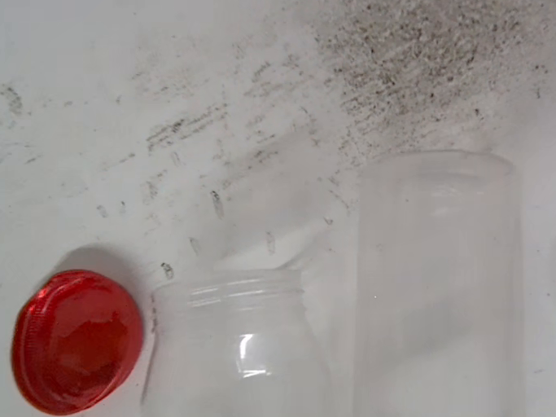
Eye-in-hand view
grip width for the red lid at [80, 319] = 6.6cm.
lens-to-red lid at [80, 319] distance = 26.9cm.
